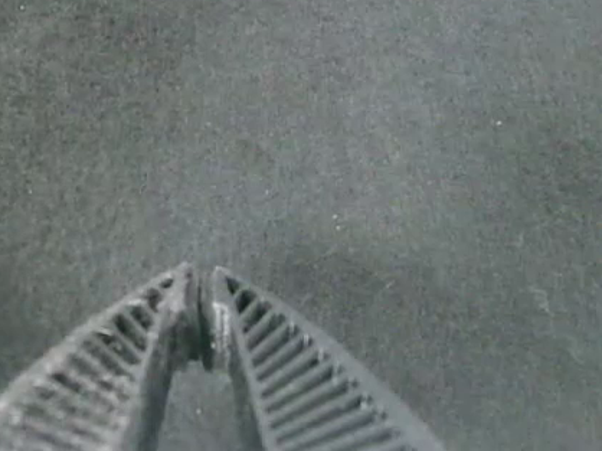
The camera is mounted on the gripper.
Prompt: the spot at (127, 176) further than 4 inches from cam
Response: yes

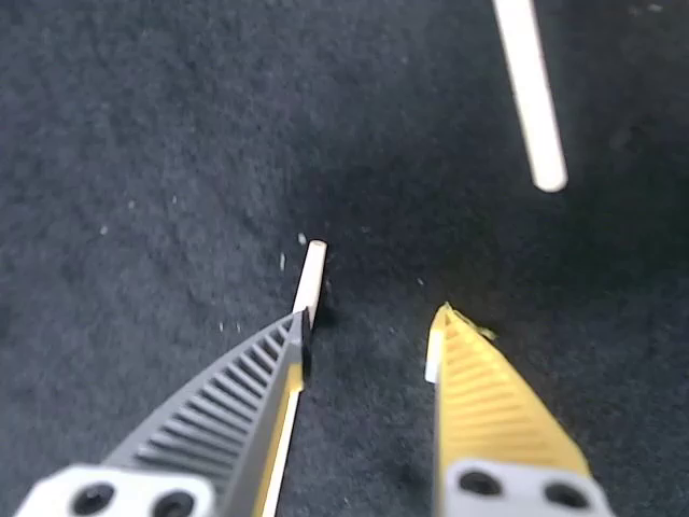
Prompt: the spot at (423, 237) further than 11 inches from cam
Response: no

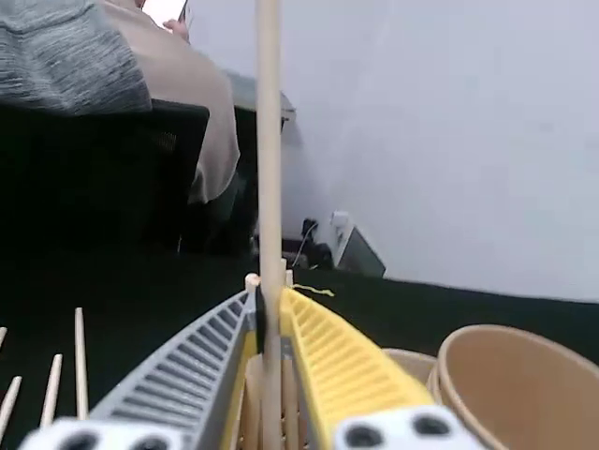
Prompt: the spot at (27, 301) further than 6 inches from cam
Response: yes

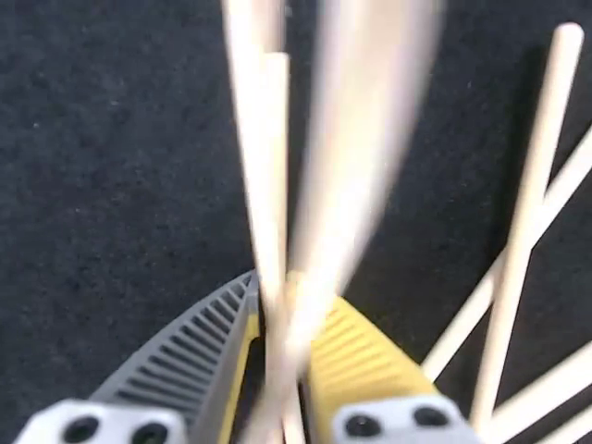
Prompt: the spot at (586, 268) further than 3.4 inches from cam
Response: yes

